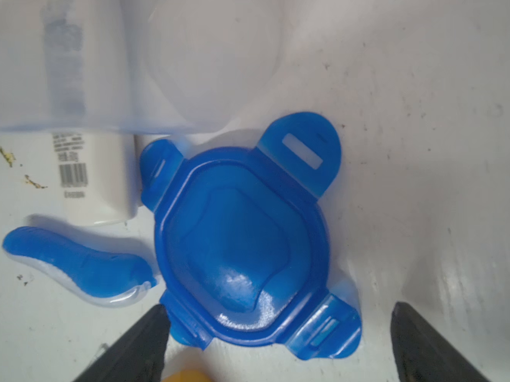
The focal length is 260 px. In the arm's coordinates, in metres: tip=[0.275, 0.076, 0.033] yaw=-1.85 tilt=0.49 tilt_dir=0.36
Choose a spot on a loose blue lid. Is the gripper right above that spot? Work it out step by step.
Loose blue lid: pixel (238, 242)
Where the gripper would land: (279, 297)
Gap right in the image ≈ -0.018 m
Gap up in the image ≈ 0.021 m
Image right, in the arm's axes = (cos(yaw), sin(yaw)) = (cos(-1.85), sin(-1.85)) = (-0.276, -0.961)
Image up, in the arm's axes = (-sin(yaw), cos(yaw)) = (0.961, -0.276)
Move = gap right · image right + gap up · image up = -0.018 · (-0.276, -0.961) + 0.021 · (0.961, -0.276) = (0.025, 0.012) m
Goal = tip + move = (0.275, 0.076) + (0.025, 0.012) = (0.300, 0.088) m
Distance to move = √(0.025² + 0.012²) = 0.028 m
Lined up (within 0.02 m)? 0.028 ≥ 0.02, so no
